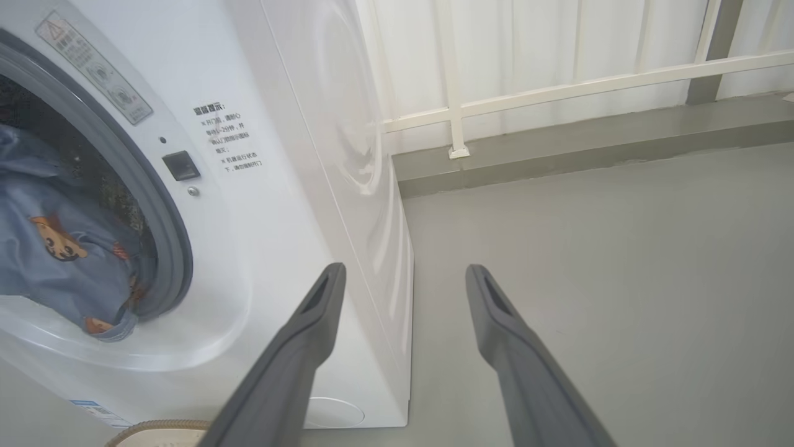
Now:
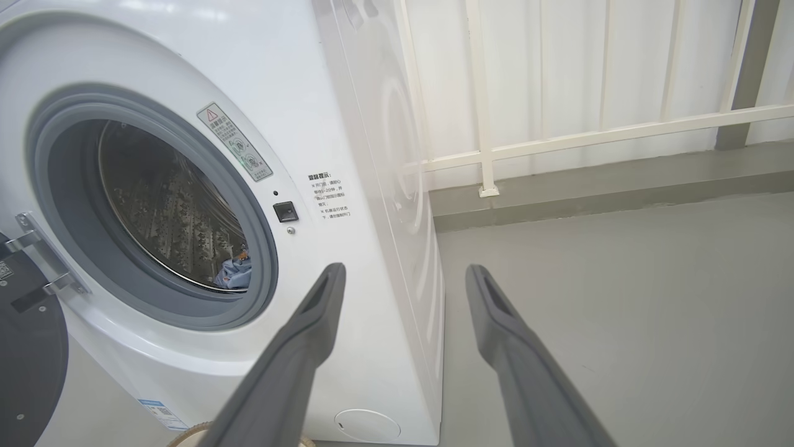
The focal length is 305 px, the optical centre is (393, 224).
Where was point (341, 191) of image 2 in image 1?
[243, 130]
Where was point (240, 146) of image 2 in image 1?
[103, 75]
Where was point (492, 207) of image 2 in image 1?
[462, 169]
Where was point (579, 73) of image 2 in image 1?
[553, 19]
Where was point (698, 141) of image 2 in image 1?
[670, 96]
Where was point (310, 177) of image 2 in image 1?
[197, 111]
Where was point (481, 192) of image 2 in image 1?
[451, 154]
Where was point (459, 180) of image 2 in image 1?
[428, 141]
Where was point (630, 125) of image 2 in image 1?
[604, 77]
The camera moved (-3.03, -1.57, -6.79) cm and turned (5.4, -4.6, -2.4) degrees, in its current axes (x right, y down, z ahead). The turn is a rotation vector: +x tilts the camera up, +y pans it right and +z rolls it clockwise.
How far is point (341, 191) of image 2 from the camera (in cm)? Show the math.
Same point in image 1: (243, 130)
Lens distortion: small
With the camera's turn undone = (243, 130) rotated by (-5.4, 4.6, 2.4) degrees = (279, 158)
Disparity in x = 279 - 341 = -62 px
Pixels from centre = 279 - 393 = -114 px
Depth = (focal length · move right - pixels from centre · move ahead) / disparity = (305 · (-3.03) - (-114) · (-6.79)) / (-62) = (-924.15 - 774.06) / (-62) = -1698.21 / (-62) = 27.4 cm
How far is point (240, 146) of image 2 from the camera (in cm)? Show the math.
Same point in image 1: (103, 75)
Lens distortion: too large to triangulate
Depth ≈ 28.6 cm
